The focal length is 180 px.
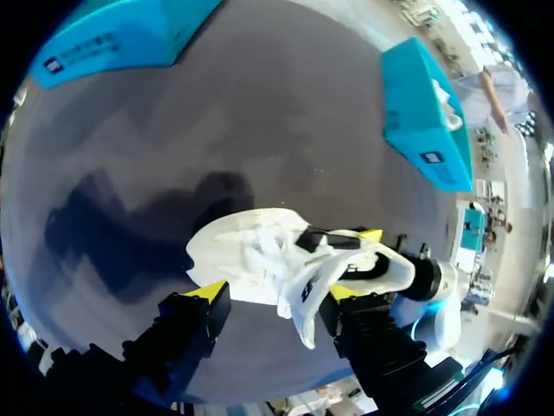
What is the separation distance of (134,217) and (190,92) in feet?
0.579

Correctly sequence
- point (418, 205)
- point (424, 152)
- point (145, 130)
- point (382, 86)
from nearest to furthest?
1. point (145, 130)
2. point (424, 152)
3. point (382, 86)
4. point (418, 205)

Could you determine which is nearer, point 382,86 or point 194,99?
point 194,99

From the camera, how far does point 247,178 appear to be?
224 millimetres

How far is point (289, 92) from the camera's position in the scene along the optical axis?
0.759 ft

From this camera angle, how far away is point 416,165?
343 millimetres

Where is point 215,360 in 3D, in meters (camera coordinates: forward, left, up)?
(0.224, 0.101, -0.251)

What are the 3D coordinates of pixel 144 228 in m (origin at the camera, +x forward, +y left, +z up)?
(0.185, 0.161, -0.020)

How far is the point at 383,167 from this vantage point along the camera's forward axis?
1.010 ft

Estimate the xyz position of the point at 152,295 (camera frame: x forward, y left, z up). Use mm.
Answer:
(190, 167, -113)

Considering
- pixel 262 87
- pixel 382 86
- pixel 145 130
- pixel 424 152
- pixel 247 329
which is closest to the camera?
pixel 145 130

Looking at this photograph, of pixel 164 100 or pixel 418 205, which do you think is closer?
pixel 164 100

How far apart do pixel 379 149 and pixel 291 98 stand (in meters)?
0.197

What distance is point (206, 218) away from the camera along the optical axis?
21.2 centimetres

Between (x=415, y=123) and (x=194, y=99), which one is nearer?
(x=194, y=99)

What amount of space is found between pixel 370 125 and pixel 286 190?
224mm

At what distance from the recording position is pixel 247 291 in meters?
0.169

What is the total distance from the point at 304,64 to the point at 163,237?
342 mm

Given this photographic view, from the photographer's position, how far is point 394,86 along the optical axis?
0.888 ft

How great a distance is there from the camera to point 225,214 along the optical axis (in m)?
0.219

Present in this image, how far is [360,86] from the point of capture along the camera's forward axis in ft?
0.912

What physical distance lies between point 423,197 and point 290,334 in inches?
18.58

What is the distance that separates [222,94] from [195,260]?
208mm
